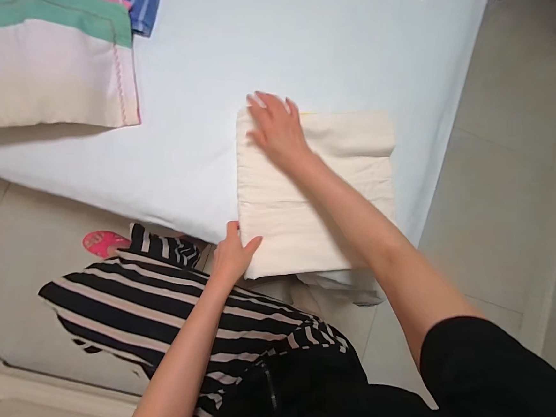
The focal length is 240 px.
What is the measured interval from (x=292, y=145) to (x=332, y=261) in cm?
25.0

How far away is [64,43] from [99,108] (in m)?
0.12

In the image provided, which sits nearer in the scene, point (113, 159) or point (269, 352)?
point (269, 352)

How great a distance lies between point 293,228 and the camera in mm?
506

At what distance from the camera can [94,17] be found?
46.0 centimetres

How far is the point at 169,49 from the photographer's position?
0.54m

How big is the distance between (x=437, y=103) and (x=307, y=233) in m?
0.48

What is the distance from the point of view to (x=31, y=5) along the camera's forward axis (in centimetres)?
41.3

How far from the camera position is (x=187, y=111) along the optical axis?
54.9cm

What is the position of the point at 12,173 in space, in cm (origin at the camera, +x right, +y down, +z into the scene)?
(-55.1, -7.3, 49.4)

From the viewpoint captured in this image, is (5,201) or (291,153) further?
(5,201)

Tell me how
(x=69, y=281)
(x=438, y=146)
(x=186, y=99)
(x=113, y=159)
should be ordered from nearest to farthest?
(x=69, y=281) → (x=113, y=159) → (x=186, y=99) → (x=438, y=146)

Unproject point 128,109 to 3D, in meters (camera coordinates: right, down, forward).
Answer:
(-0.314, -0.207, 0.501)

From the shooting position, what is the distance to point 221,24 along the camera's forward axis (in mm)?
579

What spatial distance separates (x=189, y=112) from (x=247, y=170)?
0.21 meters

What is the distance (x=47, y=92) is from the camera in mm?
417

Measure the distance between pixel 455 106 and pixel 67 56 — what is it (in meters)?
0.87

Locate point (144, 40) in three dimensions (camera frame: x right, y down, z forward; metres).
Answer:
(-0.287, -0.361, 0.511)

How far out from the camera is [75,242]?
1.00 m

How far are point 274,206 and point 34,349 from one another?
1.11 meters

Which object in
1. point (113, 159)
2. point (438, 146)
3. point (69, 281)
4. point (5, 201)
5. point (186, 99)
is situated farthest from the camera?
point (5, 201)

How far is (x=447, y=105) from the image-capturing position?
613mm

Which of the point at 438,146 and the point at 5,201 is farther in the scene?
the point at 5,201
